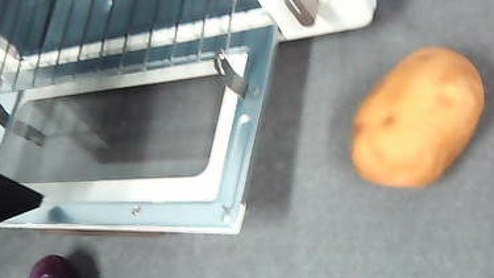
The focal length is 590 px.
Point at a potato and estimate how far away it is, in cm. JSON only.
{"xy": [418, 116], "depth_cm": 34.3}
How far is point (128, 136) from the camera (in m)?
0.530
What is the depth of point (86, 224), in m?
0.458
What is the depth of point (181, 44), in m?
0.470
